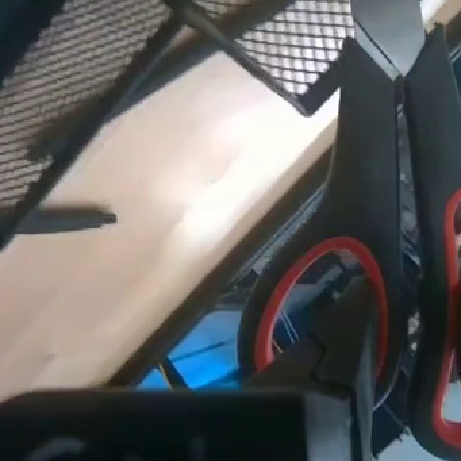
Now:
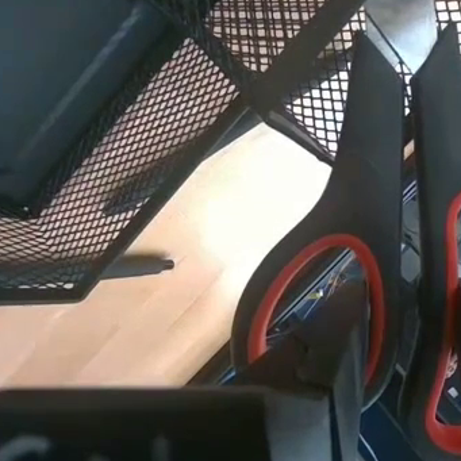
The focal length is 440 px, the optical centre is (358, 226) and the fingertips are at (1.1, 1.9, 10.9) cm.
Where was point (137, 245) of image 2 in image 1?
[68, 193]
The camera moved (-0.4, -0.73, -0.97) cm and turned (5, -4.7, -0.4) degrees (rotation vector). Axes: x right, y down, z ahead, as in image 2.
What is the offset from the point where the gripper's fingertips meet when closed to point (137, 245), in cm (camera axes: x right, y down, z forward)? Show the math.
Match in image 1: (68, 193)
Lens distortion: small, but there's too little parallax to triangulate reliably
Estimated depth ≈ 24.0 cm
Right of the camera ≈ -12.2 cm
Down from the camera ≈ 1.1 cm
From the fingertips = (right, down, depth) - fingertips = (-12.2, 1.1, 24.0) - (1.1, 1.9, 10.9) = (-13.3, -0.8, 13.1) cm
Between the fingers? no
